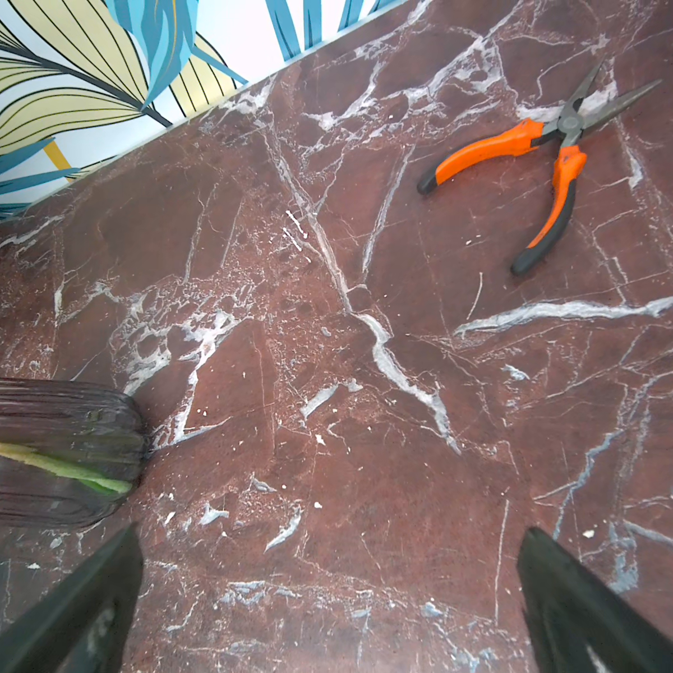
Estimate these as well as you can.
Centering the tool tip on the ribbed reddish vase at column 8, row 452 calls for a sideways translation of 8 in left.
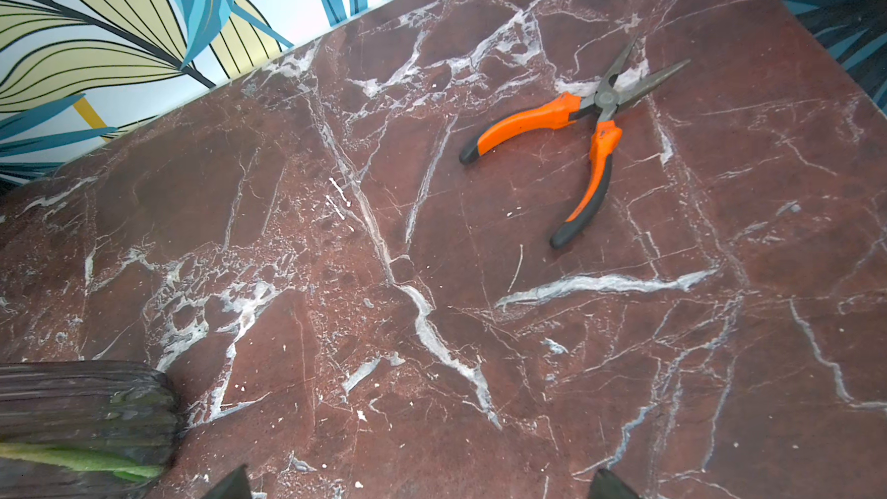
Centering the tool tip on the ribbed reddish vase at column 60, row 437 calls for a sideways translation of 9 in left.
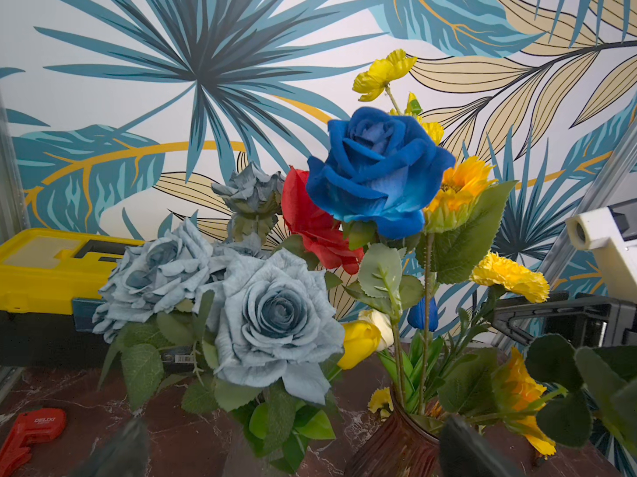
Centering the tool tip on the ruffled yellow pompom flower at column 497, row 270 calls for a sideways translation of 8 in right.
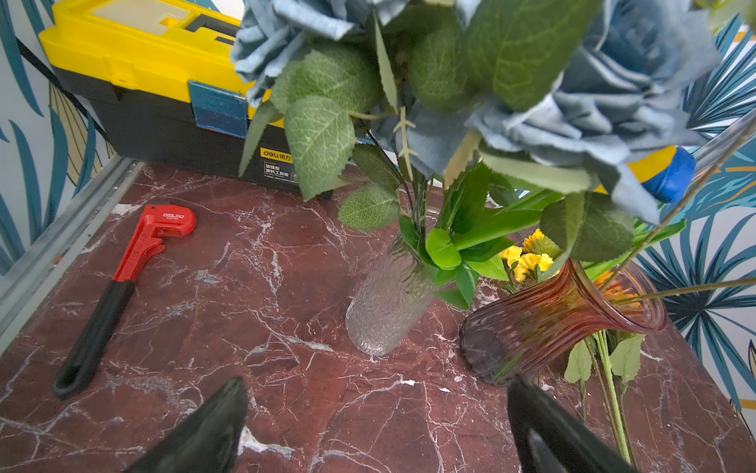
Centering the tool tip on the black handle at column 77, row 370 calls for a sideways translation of 11 in left.
